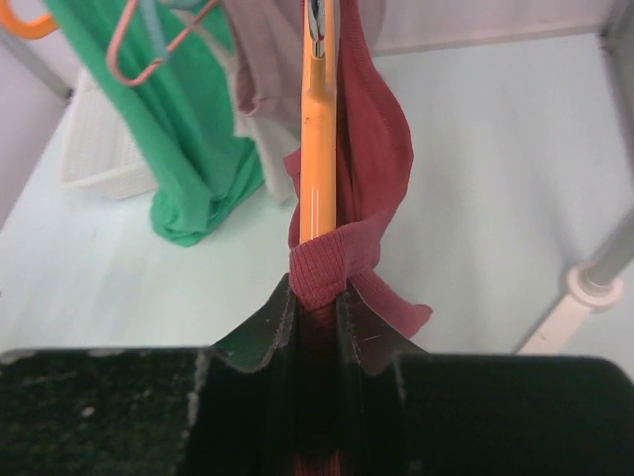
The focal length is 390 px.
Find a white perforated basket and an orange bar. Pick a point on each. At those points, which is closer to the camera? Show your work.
White perforated basket: pixel (102, 159), depth ≈ 73.7 cm
Orange bar: pixel (318, 187), depth ≈ 12.2 cm
Depths: 12.2 < 73.7
Answer: orange bar
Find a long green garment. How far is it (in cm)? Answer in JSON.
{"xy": [176, 114], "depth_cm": 41.7}
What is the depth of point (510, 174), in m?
0.564
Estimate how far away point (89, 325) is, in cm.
61.9
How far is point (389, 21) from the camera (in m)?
0.699
